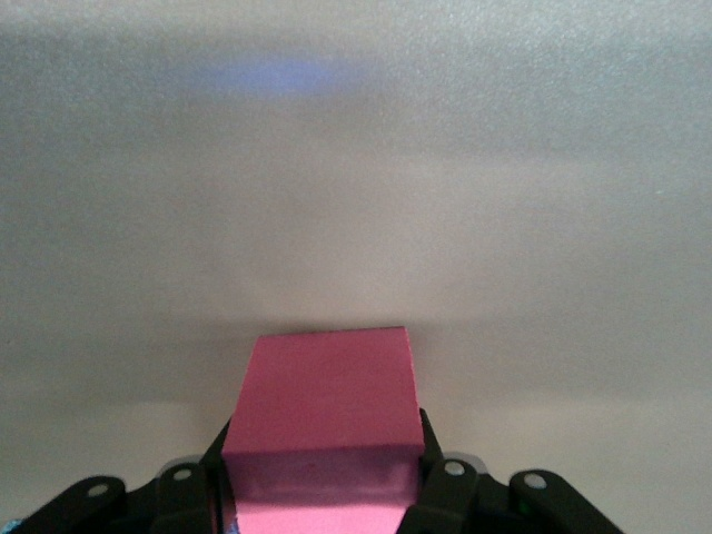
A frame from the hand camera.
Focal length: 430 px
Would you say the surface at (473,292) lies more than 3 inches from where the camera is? Yes
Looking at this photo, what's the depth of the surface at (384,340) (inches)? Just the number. 6.3
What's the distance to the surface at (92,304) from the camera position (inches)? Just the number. 6.3
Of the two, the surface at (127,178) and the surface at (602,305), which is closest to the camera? surface at (127,178)
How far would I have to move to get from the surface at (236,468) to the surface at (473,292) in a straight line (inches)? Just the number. 4.0
